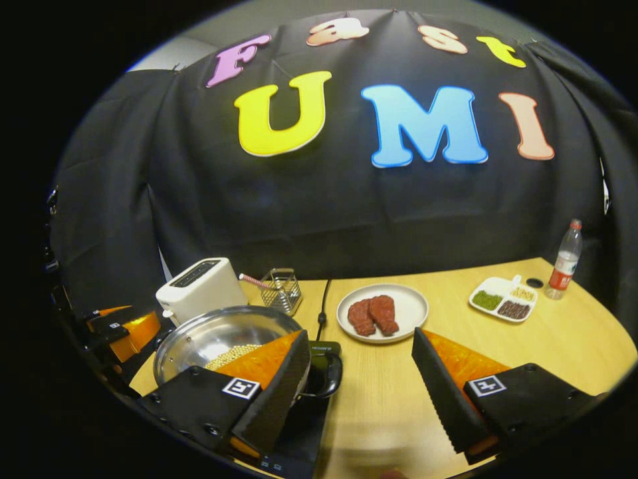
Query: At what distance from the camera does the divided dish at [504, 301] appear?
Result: about 33.0 cm
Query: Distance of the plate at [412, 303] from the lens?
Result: about 44.2 cm
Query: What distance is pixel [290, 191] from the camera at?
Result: about 62.9 cm
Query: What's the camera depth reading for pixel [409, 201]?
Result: about 55.4 cm
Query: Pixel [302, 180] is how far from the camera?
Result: about 60.8 cm
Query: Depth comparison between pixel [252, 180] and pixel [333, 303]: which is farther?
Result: pixel [252, 180]
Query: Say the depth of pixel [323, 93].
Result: about 50.3 cm
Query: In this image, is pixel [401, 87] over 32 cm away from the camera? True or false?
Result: true
